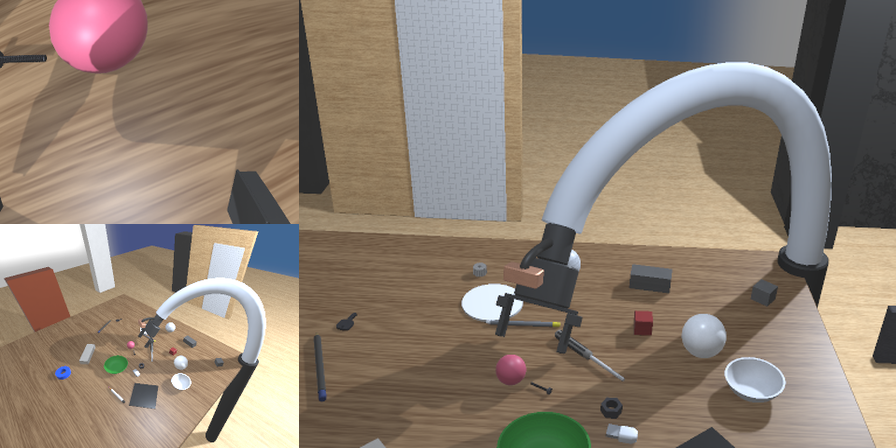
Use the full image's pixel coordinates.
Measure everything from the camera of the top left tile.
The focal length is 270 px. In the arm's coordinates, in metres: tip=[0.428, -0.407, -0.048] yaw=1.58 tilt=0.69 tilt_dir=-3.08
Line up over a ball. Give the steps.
Ball: pixel (99, 25)
Going straight down, the gripper lands at: (114, 193)
Gap right in the image ~ -0.001 m
Gap up in the image ~ 0.056 m
Image right, in the arm's axes = (cos(yaw), sin(yaw)) = (cos(1.58), sin(1.58)) = (-0.009, 1.000)
Image up, in the arm's axes = (-sin(yaw), cos(yaw)) = (-1.000, -0.009)
Move = gap right * image right + gap up * image up = -0.001 * (-0.009, 1.000) + 0.056 * (-1.000, -0.009) = (-0.056, -0.002) m
Goal = tip + move = (0.428, -0.407) + (-0.056, -0.002) = (0.372, -0.409) m
Length of the move = sqrt((-0.056)**2 + (-0.002)**2) = 0.056 m
Lined up before moving (within 0.02 m)? 0.056 >= 0.02, so no
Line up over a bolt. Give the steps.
Bolt: pixel (1, 59)
Going straight down, the gripper lands at: (114, 193)
Gap right in the image ~ -0.061 m
Gap up in the image ~ 0.068 m
Image right, in the arm's axes = (cos(yaw), sin(yaw)) = (cos(1.58), sin(1.58)) = (-0.009, 1.000)
Image up, in the arm's axes = (-sin(yaw), cos(yaw)) = (-1.000, -0.009)
Move = gap right * image right + gap up * image up = -0.061 * (-0.009, 1.000) + 0.068 * (-1.000, -0.009) = (-0.067, -0.062) m
Goal = tip + move = (0.428, -0.407) + (-0.067, -0.062) = (0.361, -0.469) m
Length of the move = sqrt((-0.067)**2 + (-0.062)**2) = 0.091 m
Lined up before moving (within 0.02 m)? 0.091 >= 0.02, so no
